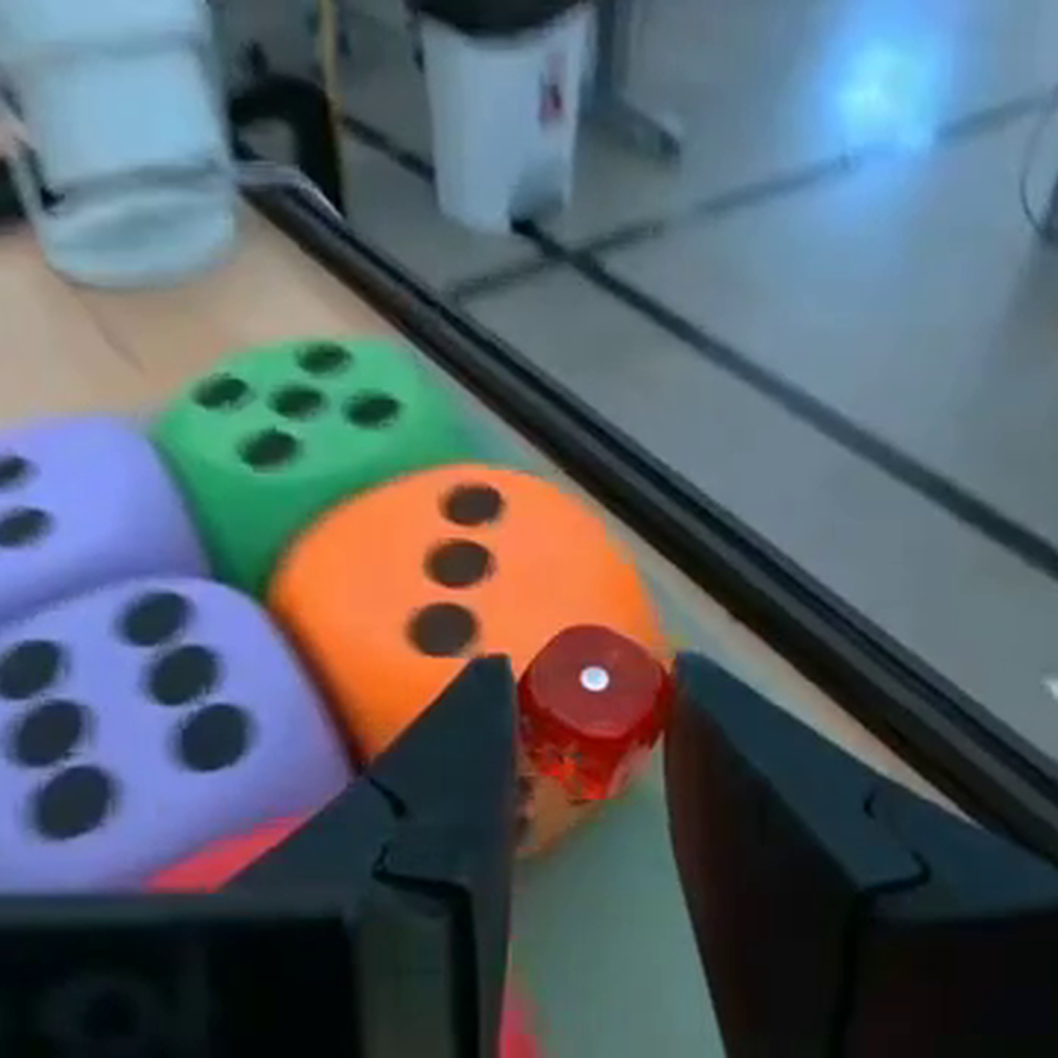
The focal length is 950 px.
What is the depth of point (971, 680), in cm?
131.3
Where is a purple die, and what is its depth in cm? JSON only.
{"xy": [124, 736], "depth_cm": 19.6}
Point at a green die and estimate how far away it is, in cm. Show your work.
Location: (315, 421)
Endpoints: (192, 512), (416, 362)
Apparent size = √((416 - 192)² + (512 - 362)²) = 270 px
Physical size ≈ 8.1 cm
Distance = focal length × physical size / apparent size = 950 × 8.1 / 270 = 28.5 cm
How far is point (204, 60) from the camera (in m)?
0.467
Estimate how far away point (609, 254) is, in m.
2.211
